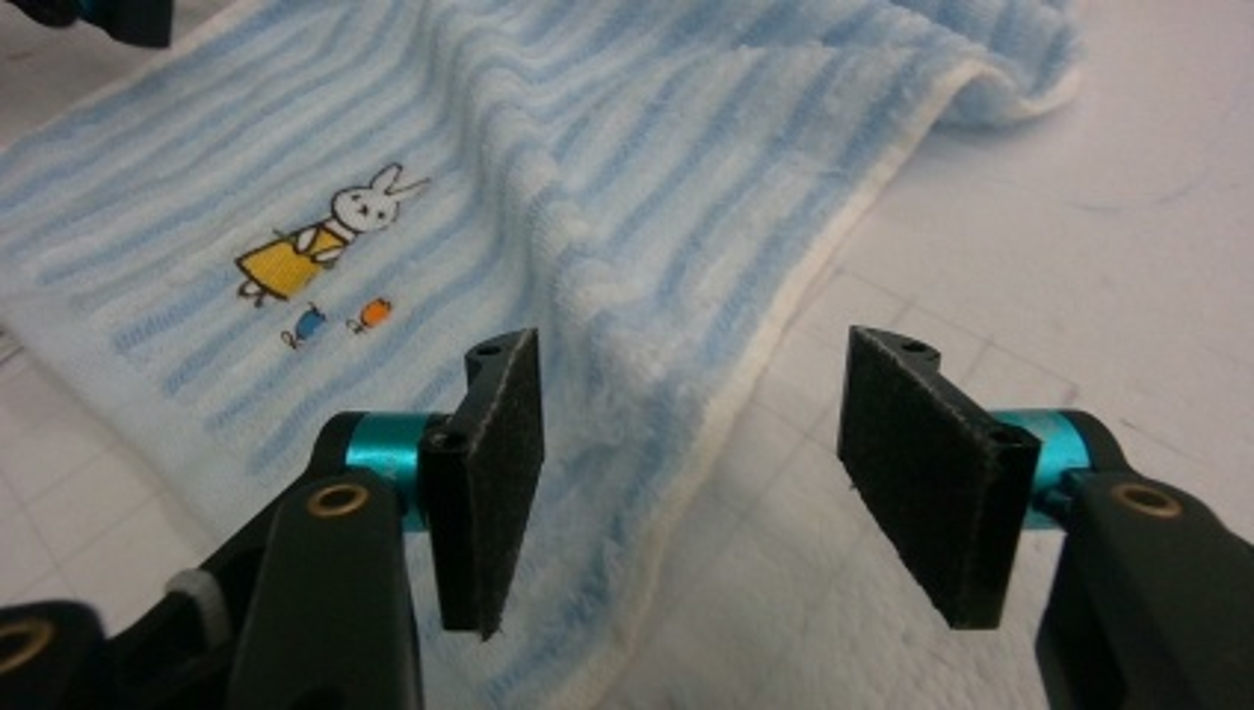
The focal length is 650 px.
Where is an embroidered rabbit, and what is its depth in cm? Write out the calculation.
Location: (288, 258)
Opposite edges: (238, 294), (401, 187)
Size in pixels = √((401 − 238)² + (294 − 187)²) = 195 px
Real size ≈ 5.4 cm
Depth = focal length × real size ÷ size in pixels = 650 × 5.4 ÷ 195 = 18.0 cm
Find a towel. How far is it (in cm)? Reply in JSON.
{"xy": [394, 178], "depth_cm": 19.5}
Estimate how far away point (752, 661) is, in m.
0.110
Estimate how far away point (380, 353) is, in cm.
15.5
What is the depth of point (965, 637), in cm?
11.1
